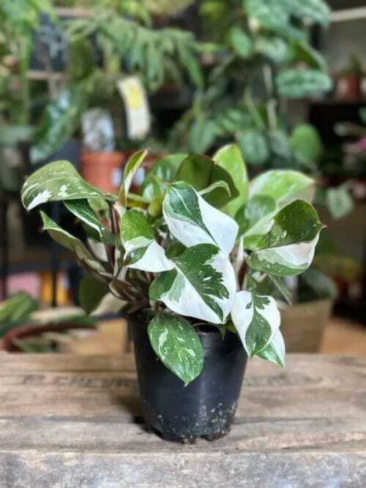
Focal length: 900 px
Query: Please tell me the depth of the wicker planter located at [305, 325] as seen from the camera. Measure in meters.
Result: 1.744 m.
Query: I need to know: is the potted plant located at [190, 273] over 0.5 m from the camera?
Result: Yes.
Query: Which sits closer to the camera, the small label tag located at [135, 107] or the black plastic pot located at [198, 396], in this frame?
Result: The black plastic pot.
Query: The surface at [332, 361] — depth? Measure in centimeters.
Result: 108.2 cm.
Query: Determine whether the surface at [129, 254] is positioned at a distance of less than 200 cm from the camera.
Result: Yes.
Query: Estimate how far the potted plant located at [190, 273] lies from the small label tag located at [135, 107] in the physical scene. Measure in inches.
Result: 33.8 in.
